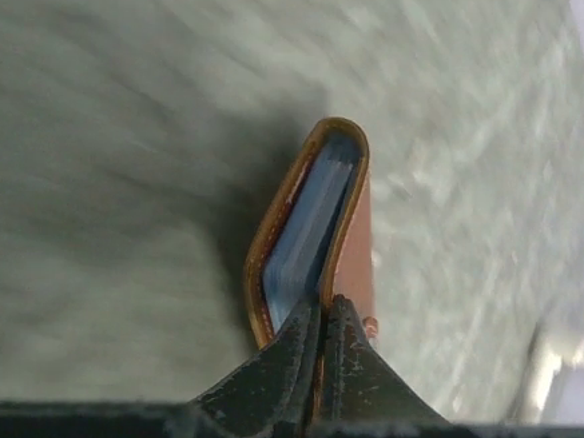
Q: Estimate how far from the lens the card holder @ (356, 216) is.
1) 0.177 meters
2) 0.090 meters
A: 1) 0.177 meters
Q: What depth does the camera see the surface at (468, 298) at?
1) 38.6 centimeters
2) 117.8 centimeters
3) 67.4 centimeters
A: 1) 38.6 centimeters
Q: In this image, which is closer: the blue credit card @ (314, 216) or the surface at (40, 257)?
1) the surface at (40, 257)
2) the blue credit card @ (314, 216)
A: 1) the surface at (40, 257)
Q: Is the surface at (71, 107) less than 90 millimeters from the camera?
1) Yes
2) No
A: 2) No
